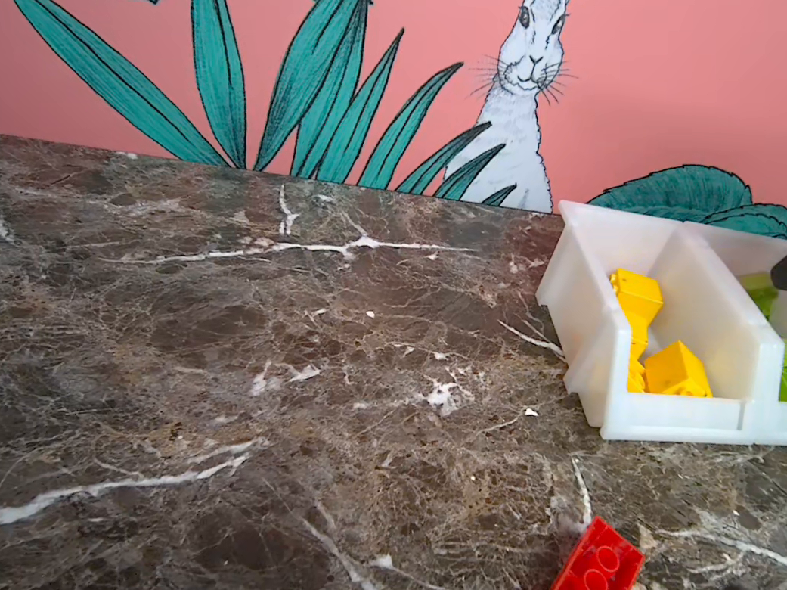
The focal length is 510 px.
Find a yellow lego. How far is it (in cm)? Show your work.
Position in the image: (673, 368)
Edge pixels: (645, 366), (703, 370)
Size in pixels = sqrt((703 - 645)^2 + (370 - 366)^2) = 58 px
True size: about 4.1 cm
Depth = focal length * true size / size in pixels = 510 * 4.1 / 58 = 36.1 cm
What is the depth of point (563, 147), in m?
0.56
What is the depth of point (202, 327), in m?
0.33
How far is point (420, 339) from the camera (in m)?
0.38
